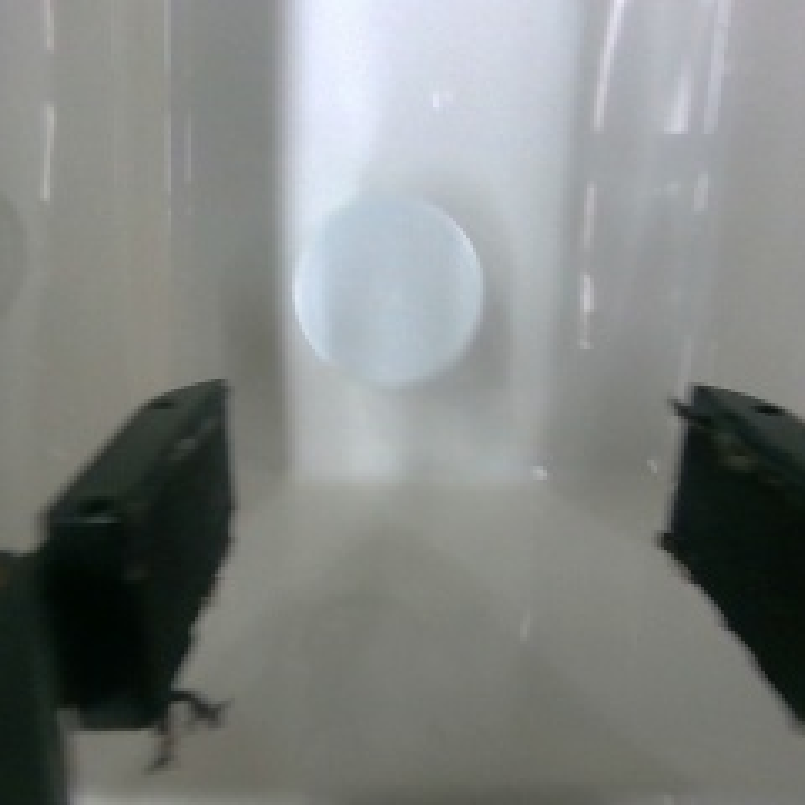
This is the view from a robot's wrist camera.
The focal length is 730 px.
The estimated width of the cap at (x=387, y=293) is 0.055 metres.
